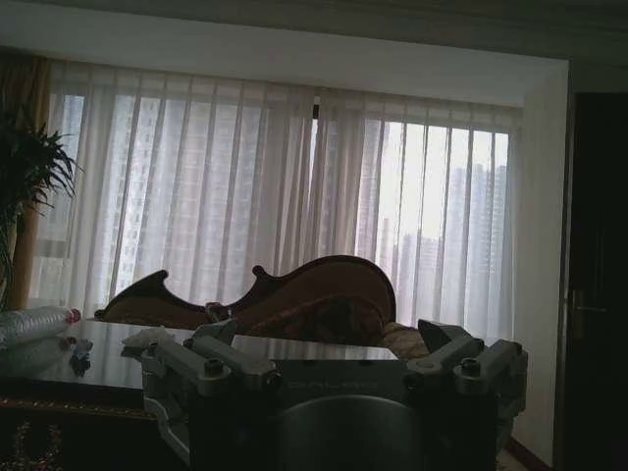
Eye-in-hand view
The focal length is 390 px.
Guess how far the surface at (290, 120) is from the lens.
~289.9 centimeters
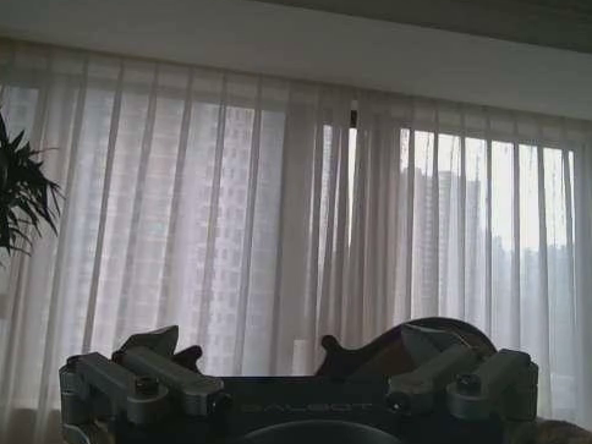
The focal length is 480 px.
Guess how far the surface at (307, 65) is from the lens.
~244.6 centimeters
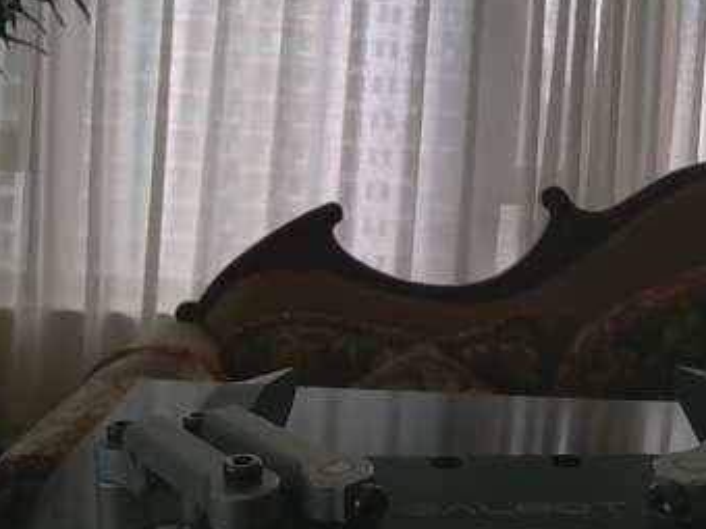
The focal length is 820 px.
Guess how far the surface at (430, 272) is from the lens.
~257.5 centimeters
